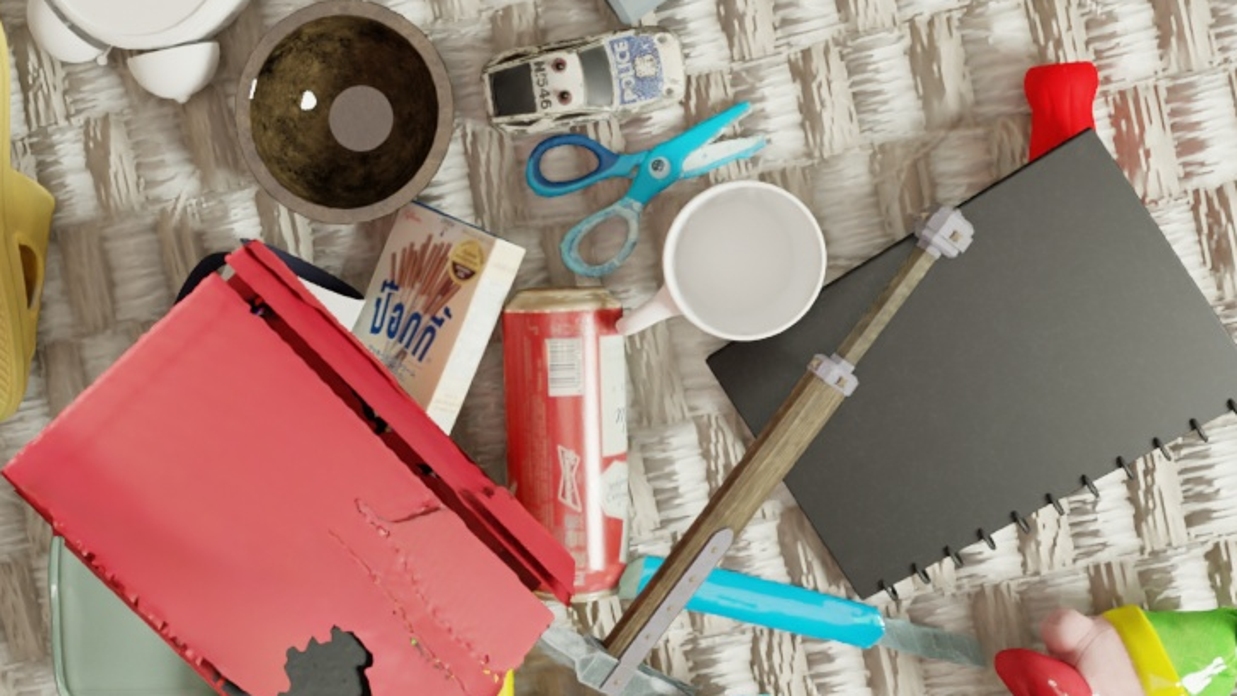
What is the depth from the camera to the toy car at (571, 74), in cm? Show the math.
Opposite edges: (484, 99), (684, 62)
True span across the line of sight: about 11.2 cm
Apparent span = sqrt((684 - 484)^2 + (99 - 62)^2) = 203 px
Focal length: about 1560 px
Depth = focal length * true span / apparent span = 1560 * 11.2 / 203 = 86.1 cm
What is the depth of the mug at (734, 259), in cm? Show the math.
Opposite edges: (618, 331), (815, 217)
True span across the line of sight: about 12.1 cm
Apparent span = sqrt((815 - 618)^2 + (331 - 217)^2) = 228 px
Depth = focal length * true span / apparent span = 1560 * 12.1 / 228 = 82.8 cm
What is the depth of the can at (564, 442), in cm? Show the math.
Opposite edges: (564, 289), (578, 596)
True span across the line of sight: about 17.0 cm
Apparent span = sqrt((578 - 564)^2 + (596 - 289)^2) = 307 px
Depth = focal length * true span / apparent span = 1560 * 17.0 / 307 = 86.4 cm
